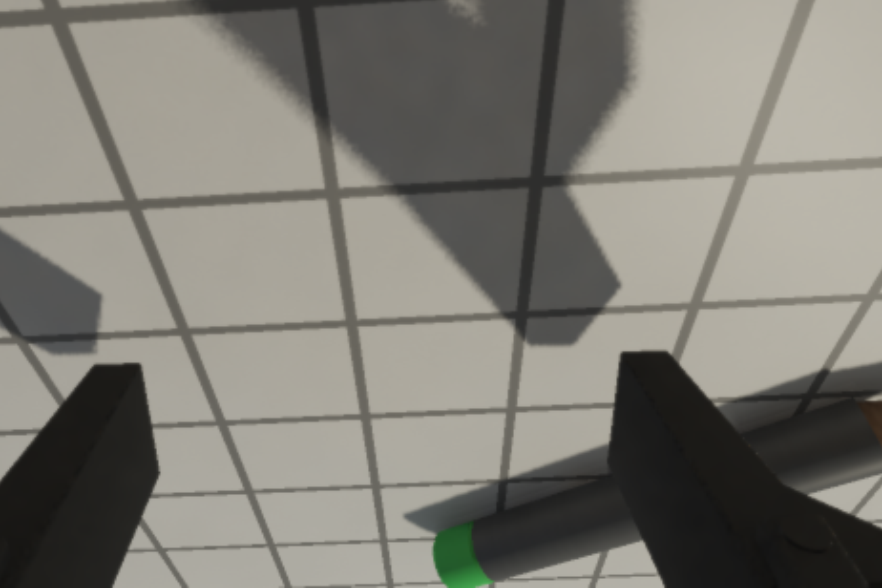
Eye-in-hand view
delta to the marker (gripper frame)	right by 0.076 meters, down by 0.017 meters and forward by 0.013 meters
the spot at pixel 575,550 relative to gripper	right by 0.041 meters, down by 0.049 meters and forward by 0.019 meters
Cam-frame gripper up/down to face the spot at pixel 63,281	up
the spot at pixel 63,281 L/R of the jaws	left
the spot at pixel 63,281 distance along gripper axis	0.006 meters
